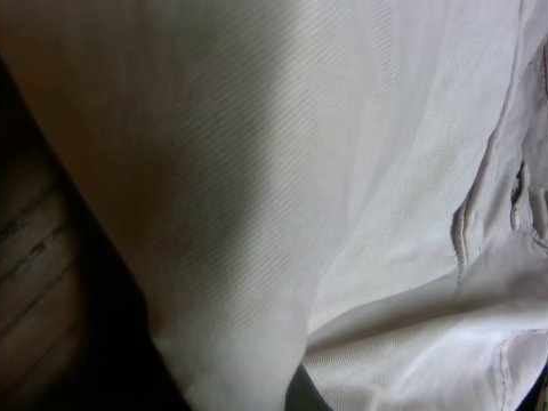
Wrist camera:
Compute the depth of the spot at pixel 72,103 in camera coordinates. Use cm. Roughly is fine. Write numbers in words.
six centimetres

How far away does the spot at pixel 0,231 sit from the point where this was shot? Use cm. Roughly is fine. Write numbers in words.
six centimetres

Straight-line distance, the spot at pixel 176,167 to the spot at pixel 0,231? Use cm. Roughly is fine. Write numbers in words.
three centimetres

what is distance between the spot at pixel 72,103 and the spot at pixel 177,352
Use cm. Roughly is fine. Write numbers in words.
five centimetres

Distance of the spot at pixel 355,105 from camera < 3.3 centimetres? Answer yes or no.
no

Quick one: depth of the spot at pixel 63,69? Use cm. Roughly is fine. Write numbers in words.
six centimetres

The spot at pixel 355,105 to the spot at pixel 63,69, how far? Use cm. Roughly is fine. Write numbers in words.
six centimetres

